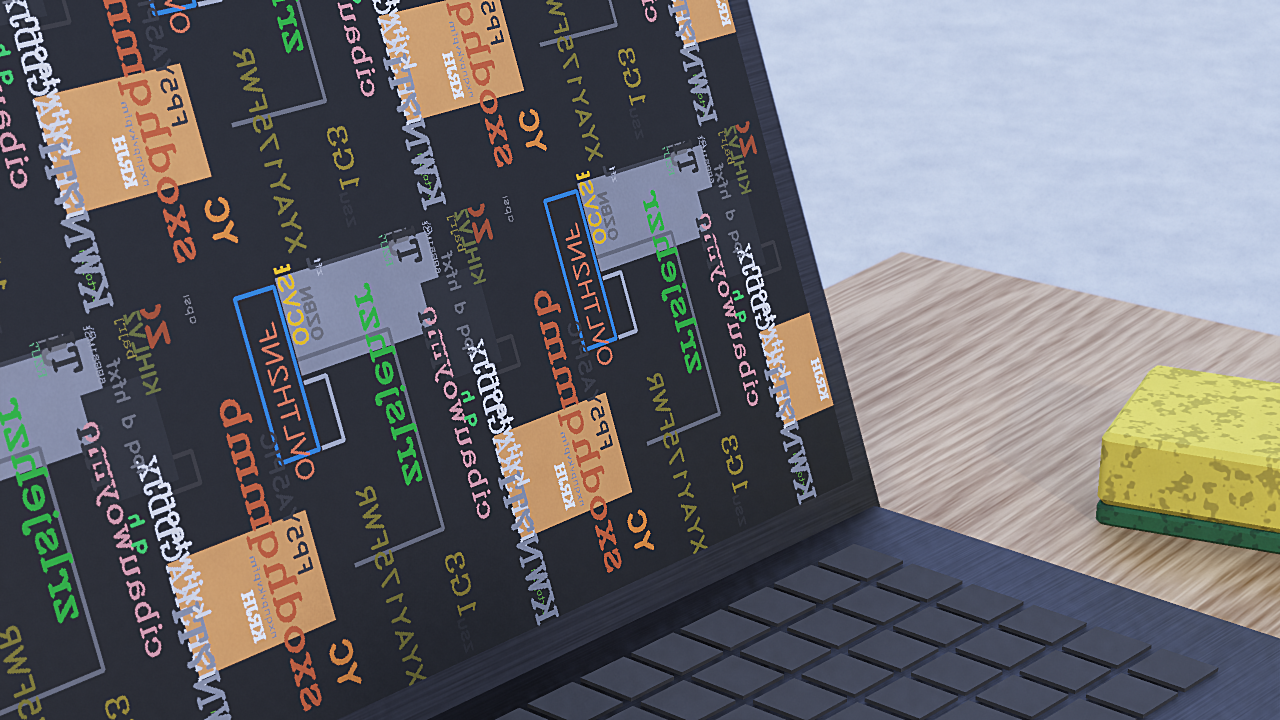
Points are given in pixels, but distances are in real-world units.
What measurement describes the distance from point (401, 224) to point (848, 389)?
16.6 centimetres

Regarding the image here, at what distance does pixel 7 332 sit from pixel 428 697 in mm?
140

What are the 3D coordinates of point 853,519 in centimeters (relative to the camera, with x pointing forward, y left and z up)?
(84.4, -5.8, -4.4)

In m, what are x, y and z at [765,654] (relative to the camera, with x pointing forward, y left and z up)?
(0.760, -0.031, -0.072)

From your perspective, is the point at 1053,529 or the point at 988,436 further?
the point at 988,436

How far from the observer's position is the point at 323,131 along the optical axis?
2.372 ft

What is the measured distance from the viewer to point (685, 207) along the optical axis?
811 mm

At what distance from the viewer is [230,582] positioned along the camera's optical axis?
2.254ft

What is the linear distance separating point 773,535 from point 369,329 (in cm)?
14.8

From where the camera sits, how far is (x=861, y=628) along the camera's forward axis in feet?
2.54

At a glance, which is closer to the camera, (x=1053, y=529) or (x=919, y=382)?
(x=1053, y=529)

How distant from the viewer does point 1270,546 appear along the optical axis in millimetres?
857

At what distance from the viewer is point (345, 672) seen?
70.8 cm

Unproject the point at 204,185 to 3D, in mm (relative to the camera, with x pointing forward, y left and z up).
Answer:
(695, 98, 39)

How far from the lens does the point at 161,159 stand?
2.255 feet

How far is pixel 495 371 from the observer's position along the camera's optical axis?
2.474 feet

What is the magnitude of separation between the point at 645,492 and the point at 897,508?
0.12 meters

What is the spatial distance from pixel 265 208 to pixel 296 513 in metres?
0.07

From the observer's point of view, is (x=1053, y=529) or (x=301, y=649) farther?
(x=1053, y=529)

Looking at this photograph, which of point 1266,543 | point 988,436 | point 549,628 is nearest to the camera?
point 549,628

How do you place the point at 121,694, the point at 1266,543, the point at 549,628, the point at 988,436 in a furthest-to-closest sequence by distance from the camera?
the point at 988,436
the point at 1266,543
the point at 549,628
the point at 121,694

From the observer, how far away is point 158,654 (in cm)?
67.0

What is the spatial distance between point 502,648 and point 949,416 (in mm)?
250
